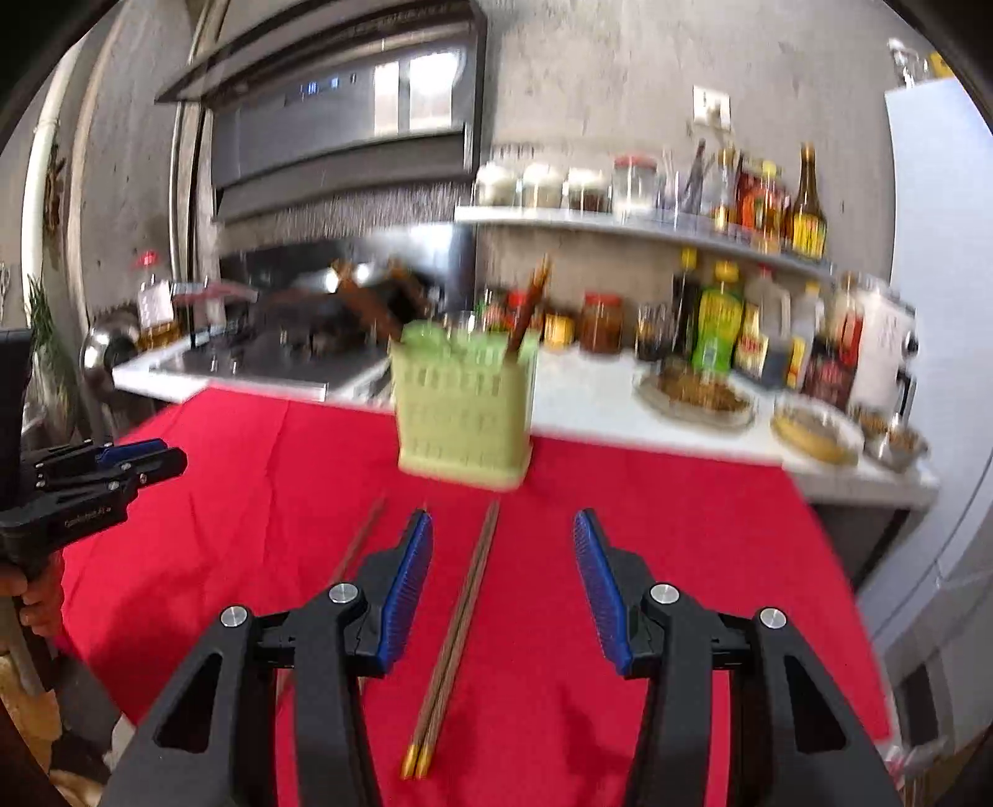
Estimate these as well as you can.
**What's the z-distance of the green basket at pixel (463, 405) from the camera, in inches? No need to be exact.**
The green basket at pixel (463, 405) appears at a camera distance of 14 inches.

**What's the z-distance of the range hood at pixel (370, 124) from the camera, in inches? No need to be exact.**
The range hood at pixel (370, 124) appears at a camera distance of 26 inches.

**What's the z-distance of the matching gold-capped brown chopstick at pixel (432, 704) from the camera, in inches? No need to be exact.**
The matching gold-capped brown chopstick at pixel (432, 704) appears at a camera distance of 7 inches.

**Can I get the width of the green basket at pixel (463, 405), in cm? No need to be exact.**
The width across the green basket at pixel (463, 405) works out to 14 centimeters.

